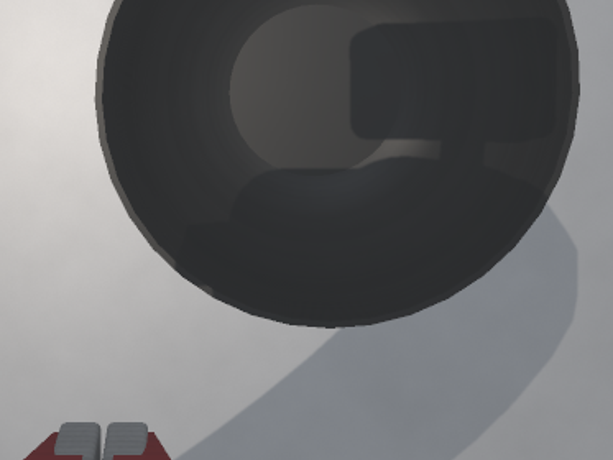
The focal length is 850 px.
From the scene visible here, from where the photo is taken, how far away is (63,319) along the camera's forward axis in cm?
41.6

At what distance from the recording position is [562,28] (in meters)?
0.36

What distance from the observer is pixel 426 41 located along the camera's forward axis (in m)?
0.40

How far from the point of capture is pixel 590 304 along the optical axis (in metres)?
0.45

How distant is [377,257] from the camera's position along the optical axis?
1.311 ft

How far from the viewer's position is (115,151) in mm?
350

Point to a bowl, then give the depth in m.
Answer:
(337,87), 0.406 m

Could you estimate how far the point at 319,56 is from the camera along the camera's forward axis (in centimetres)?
40.2

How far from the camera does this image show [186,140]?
15.45 inches
